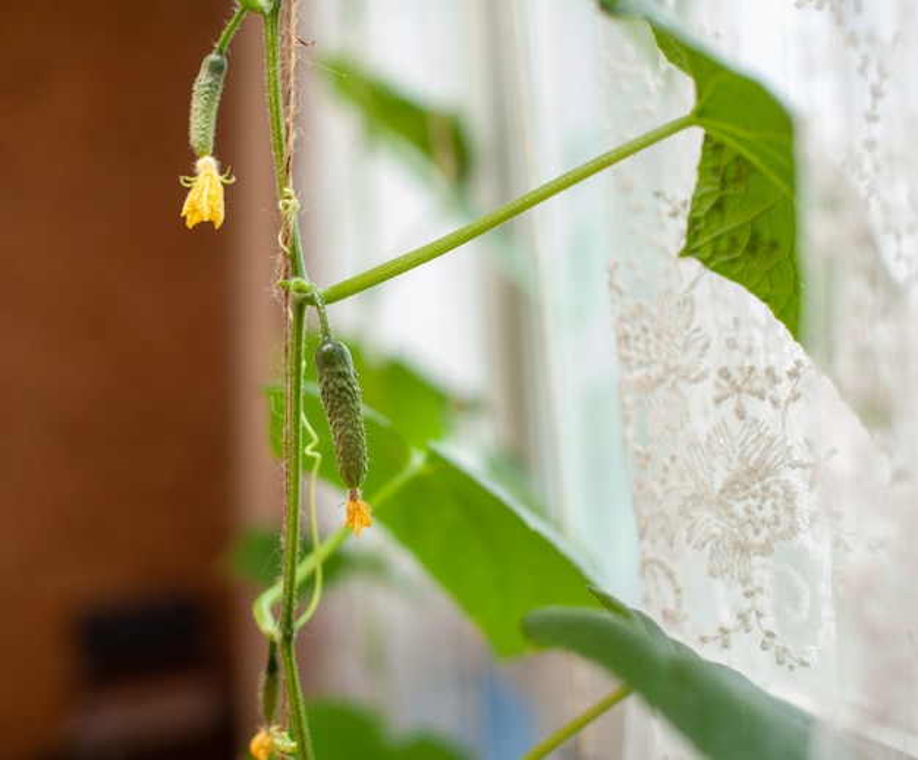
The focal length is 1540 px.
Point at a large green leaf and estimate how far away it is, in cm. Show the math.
Location: (456, 528)
Opposite edges: (274, 388), (579, 602)
Span in pixels = sqrt((579 - 274)^2 + (602 - 388)^2) = 373 px
Physical span ≈ 14.3 cm
Depth = focal length * physical span / span in pixels = 1540 * 14.3 / 373 = 59.0 cm
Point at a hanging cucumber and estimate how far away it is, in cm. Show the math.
Location: (345, 424)
Opposite edges: (330, 336), (360, 533)
Span in pixels = sqrt((360 - 330)^2 + (533 - 336)^2) = 199 px
Physical span ≈ 5.2 cm
Depth = focal length * physical span / span in pixels = 1540 * 5.2 / 199 = 40.2 cm
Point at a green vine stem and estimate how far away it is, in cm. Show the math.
Location: (500, 214)
Opposite edges: (324, 300), (694, 118)
Span in pixels = sqrt((694 - 324)^2 + (300 - 118)^2) = 412 px
Physical span ≈ 11.0 cm
Depth = focal length * physical span / span in pixels = 1540 * 11.0 / 412 = 41.1 cm
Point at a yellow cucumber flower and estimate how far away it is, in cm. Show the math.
Location: (204, 192)
Opposite edges: (192, 226), (211, 156)
Span in pixels = sqrt((211 - 192)^2 + (226 - 156)^2) = 73 px
Physical span ≈ 2.0 cm
Depth = focal length * physical span / span in pixels = 1540 * 2.0 / 73 = 42.2 cm
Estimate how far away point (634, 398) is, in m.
0.54
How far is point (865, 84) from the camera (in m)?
0.45
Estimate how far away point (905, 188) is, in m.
0.43
